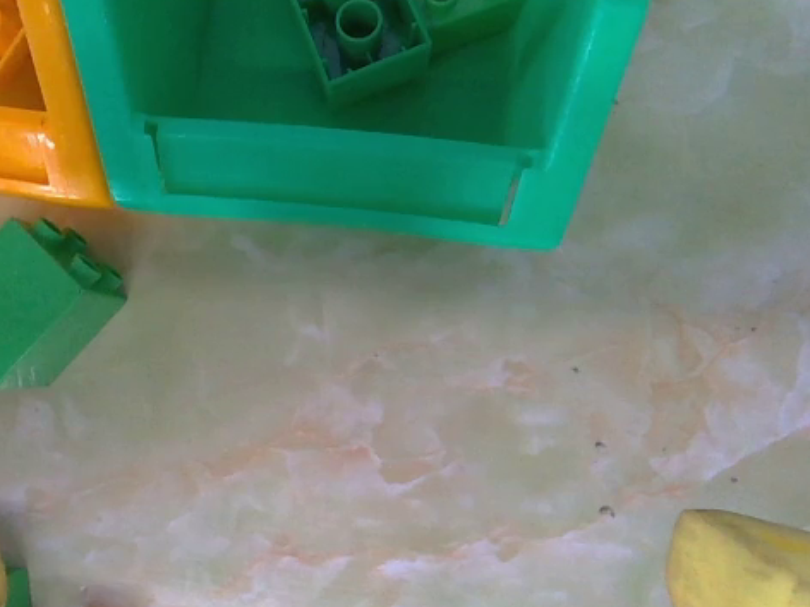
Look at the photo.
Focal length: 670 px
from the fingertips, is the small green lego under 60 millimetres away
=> No.
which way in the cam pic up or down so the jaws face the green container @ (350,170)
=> Up.
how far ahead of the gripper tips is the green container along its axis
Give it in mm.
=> 95 millimetres.
